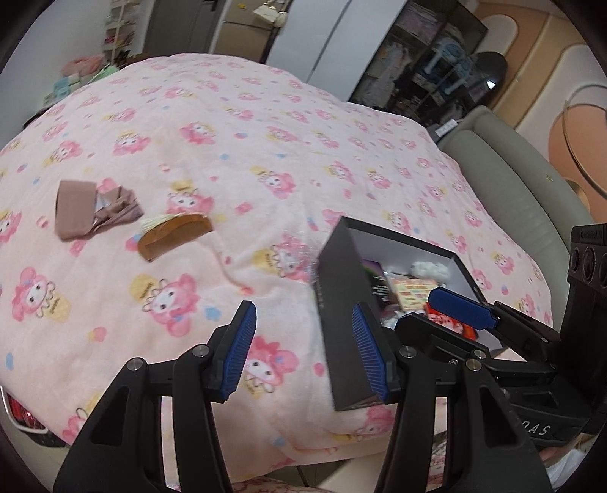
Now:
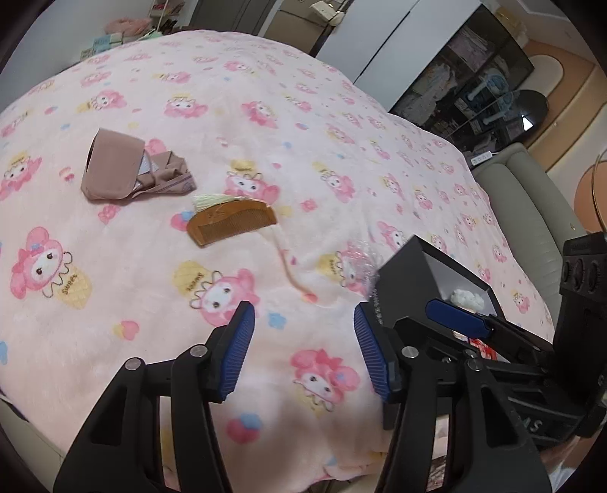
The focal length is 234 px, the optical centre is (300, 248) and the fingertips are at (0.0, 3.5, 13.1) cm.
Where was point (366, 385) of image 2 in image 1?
[306, 366]
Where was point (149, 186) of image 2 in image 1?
[105, 219]
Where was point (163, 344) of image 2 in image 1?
[124, 342]
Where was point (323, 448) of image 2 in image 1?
[267, 428]
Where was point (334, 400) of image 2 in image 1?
[274, 382]
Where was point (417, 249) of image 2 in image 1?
[344, 229]
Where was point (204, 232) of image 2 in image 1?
[150, 249]
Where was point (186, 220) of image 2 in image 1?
[136, 242]
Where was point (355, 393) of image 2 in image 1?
[294, 374]
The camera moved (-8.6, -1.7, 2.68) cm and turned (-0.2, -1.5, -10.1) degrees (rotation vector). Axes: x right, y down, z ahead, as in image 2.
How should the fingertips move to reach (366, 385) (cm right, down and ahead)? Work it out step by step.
Match in image 1: (306, 366)
Lens distortion: too large to triangulate
Depth by eye ≈ 23.2 cm
Right of the camera ≈ 7.7 cm
Down from the camera ≈ 16.0 cm
From the fingertips = (right, down, depth) − fingertips = (7.7, 16.0, 23.2) − (0.0, 3.5, 13.1) = (7.7, 12.5, 10.1) cm
Between the fingers? no
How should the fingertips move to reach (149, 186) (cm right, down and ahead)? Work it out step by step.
Match in image 1: (105, 219)
Lens distortion: too large to triangulate
Depth by eye ≈ 23.5 cm
Right of the camera ≈ -18.6 cm
Down from the camera ≈ -7.6 cm
From the fingertips = (right, down, depth) − fingertips = (-18.6, -7.6, 23.5) − (0.0, 3.5, 13.1) = (-18.6, -11.1, 10.4) cm
Between the fingers? no
